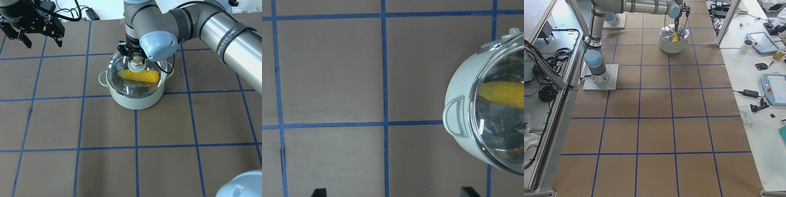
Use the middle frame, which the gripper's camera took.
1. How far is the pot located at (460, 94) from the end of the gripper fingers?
It's 11.1 in.
